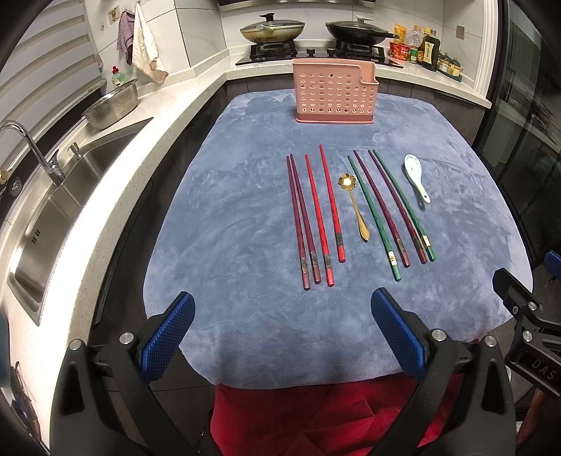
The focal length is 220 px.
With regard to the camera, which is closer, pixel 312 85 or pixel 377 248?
pixel 377 248

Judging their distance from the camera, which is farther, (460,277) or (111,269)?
(111,269)

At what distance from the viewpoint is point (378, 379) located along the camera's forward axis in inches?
7.32

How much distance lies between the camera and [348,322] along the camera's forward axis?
21.8 cm

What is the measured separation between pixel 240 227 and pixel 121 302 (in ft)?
0.801

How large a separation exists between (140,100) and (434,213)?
42.98 inches

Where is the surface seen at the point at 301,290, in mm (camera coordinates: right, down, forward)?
(24, 74, 246)

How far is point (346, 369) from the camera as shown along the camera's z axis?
0.632 feet

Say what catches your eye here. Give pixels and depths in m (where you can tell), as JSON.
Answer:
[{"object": "gold spoon", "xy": [354, 207], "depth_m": 0.305}, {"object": "steel sink", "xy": [53, 203]}, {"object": "pink perforated utensil holder", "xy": [335, 92], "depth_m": 0.381}, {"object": "blue cloth", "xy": [228, 228], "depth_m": 0.306}, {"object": "white ceramic spoon", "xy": [416, 177], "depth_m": 0.317}]

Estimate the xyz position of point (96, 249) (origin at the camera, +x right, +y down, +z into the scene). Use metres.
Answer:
(-0.267, 0.032, 0.225)

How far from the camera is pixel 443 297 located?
0.209 meters

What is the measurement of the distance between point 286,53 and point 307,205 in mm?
922

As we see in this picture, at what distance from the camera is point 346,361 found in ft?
0.644

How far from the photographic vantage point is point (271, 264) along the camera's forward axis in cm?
26.8

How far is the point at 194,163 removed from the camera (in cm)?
40.9

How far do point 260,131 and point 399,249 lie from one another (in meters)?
0.371

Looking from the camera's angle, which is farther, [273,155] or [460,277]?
[273,155]

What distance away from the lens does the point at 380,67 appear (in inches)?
24.99
